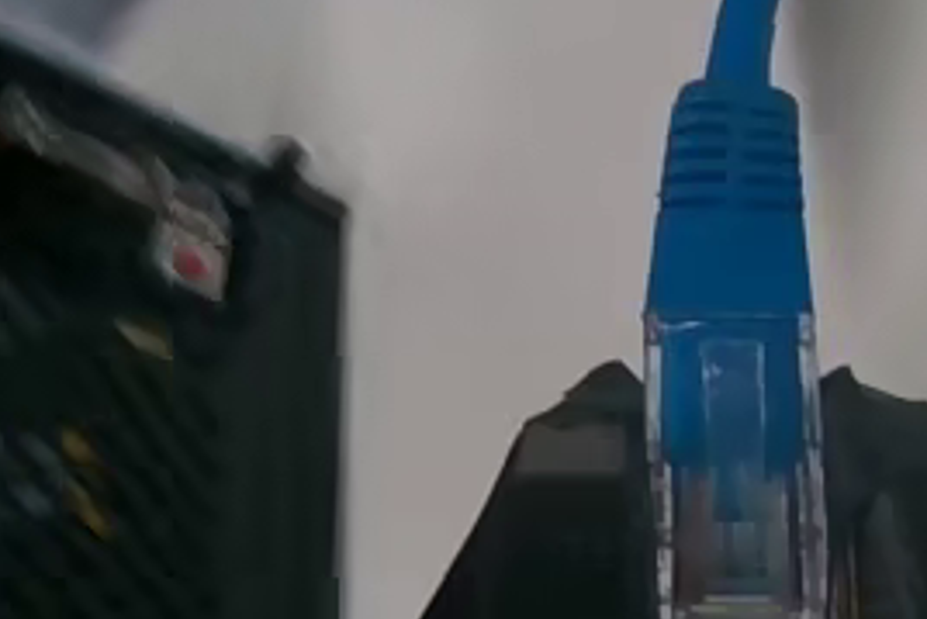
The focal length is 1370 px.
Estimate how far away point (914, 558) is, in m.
0.074
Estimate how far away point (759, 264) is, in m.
0.098
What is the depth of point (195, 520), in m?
0.258
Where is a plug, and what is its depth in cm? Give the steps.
Position in the image: (735, 413)
Opposite edges: (648, 365), (814, 359)
Apparent span = √((814 − 648)² + (365 − 359)²) = 166 px
Physical span ≈ 1.1 cm
Distance = focal length × physical span / apparent span = 1370 × 1.1 / 166 = 9.1 cm
